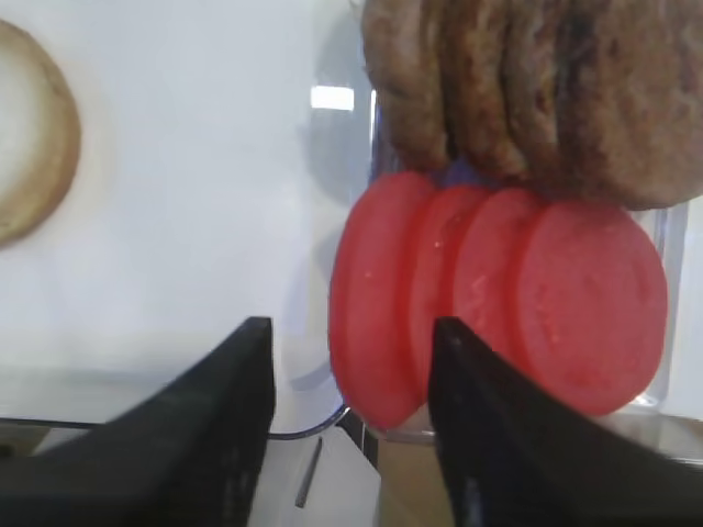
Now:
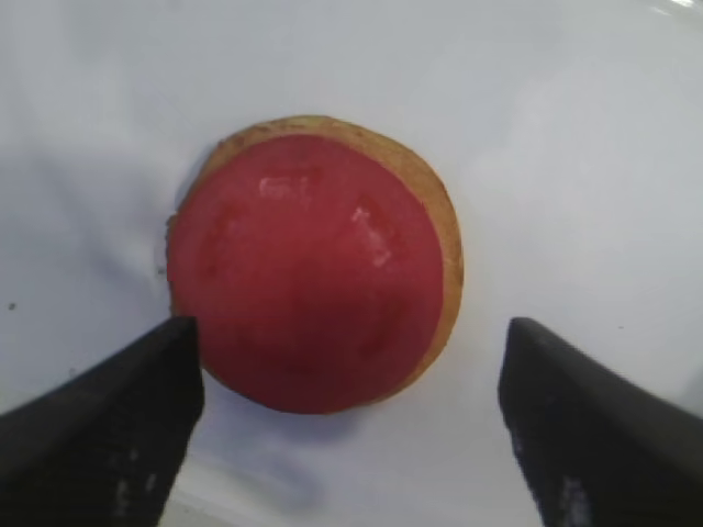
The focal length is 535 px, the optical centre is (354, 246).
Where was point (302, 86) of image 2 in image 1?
out of view
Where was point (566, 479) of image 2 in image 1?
on the gripper
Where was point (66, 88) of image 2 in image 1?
out of view
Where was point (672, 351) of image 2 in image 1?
[279, 93]
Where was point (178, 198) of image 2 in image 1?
out of view
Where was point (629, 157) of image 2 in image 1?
out of view
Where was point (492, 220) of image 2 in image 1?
[94, 45]
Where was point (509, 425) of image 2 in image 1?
on the gripper
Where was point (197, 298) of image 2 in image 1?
out of view
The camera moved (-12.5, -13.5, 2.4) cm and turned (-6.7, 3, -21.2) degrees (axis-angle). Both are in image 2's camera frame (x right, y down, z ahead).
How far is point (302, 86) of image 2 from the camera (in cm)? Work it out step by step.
Same point in image 1: out of view, so can't triangulate
Depth by eye ≈ 17.7 cm
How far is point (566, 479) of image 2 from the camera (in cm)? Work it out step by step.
Same point in image 1: it moves with the camera, so can't triangulate
Depth by eye ≈ 9.1 cm
